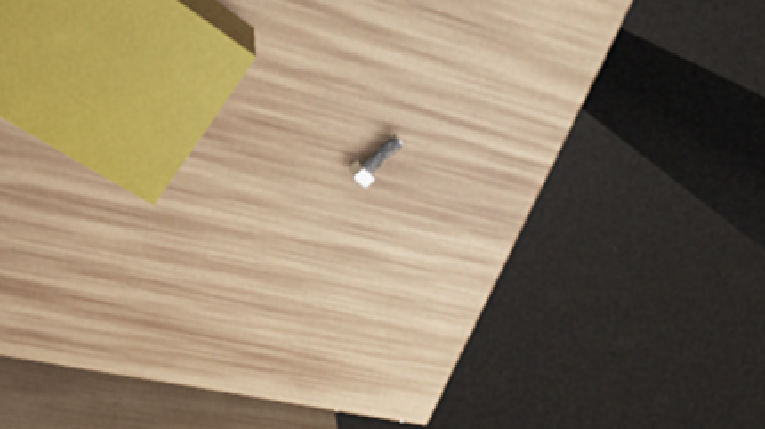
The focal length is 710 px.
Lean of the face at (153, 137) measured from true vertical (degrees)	90 deg
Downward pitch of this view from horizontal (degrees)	62 deg
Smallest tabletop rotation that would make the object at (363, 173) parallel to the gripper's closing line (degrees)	45 deg
